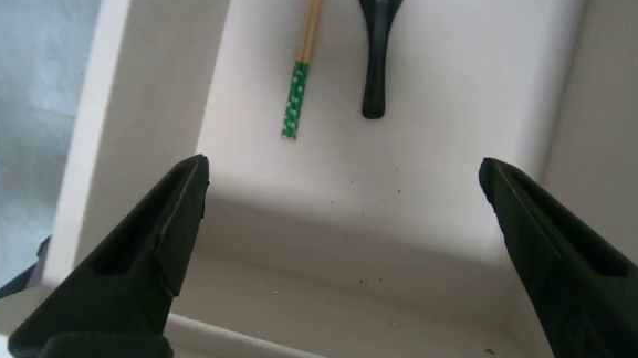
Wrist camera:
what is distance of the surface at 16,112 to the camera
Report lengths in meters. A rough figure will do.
0.79 meters.

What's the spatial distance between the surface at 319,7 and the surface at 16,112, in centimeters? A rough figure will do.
81 centimeters.

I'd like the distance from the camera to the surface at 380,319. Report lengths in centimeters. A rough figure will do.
30 centimeters.

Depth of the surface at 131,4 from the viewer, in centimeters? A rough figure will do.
21 centimeters.

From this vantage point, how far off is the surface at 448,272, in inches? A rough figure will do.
14 inches.

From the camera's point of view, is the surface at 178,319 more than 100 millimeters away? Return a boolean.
True

